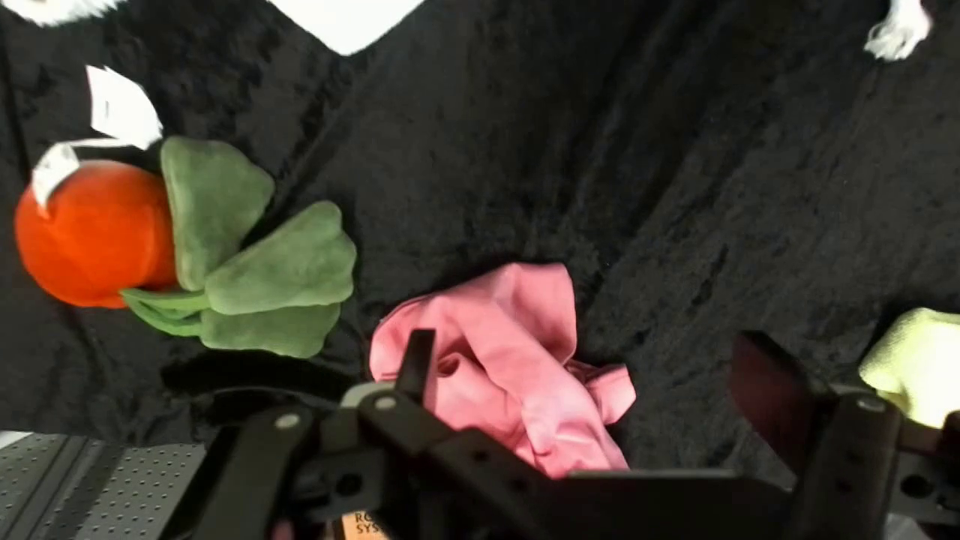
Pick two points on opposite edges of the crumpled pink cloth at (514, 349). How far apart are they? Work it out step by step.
Physical size ~ 16.2 cm
Edge pixels: (412, 298), (629, 408)
Size in pixels = sqrt((629 - 412)**2 + (408 - 298)**2) = 243 px
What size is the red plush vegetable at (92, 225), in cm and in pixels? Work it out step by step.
Physical size ~ 7.0 cm
Edge pixels: (87, 162), (99, 307)
Size in pixels = sqrt((99 - 87)**2 + (307 - 162)**2) = 145 px
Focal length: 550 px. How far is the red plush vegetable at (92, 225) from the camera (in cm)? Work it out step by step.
Depth = focal length * physical size / size in pixels = 550 * 7.0 / 145 = 26.6 cm
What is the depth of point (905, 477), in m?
0.11
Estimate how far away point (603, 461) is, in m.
0.35
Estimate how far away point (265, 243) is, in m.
0.28
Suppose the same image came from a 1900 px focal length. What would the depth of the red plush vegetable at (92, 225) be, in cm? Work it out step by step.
Depth = focal length * physical size / size in pixels = 1900 * 7.0 / 145 = 91.7 cm
